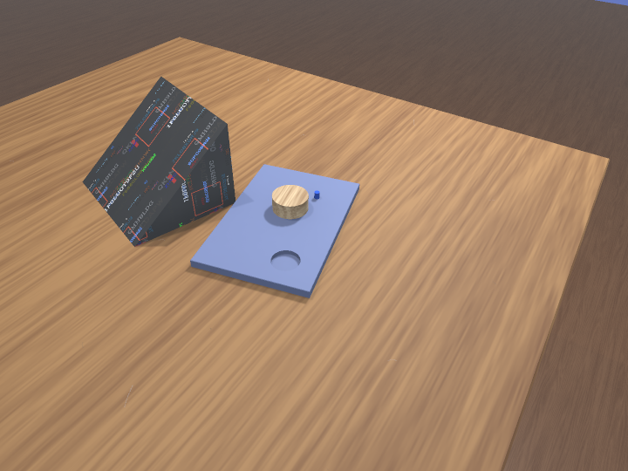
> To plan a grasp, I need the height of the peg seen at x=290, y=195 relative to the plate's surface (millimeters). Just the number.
18
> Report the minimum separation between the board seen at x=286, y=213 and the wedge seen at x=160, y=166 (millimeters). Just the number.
4
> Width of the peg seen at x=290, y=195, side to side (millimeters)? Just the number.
42
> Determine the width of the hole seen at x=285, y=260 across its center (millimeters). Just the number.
31
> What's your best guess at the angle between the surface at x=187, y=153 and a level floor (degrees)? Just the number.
39
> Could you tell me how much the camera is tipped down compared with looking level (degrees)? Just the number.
41
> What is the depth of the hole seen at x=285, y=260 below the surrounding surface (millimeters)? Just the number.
5
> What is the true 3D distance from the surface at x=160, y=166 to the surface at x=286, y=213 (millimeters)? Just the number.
153
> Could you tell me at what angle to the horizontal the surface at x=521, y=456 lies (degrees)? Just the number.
0
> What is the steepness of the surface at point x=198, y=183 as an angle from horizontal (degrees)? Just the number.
90
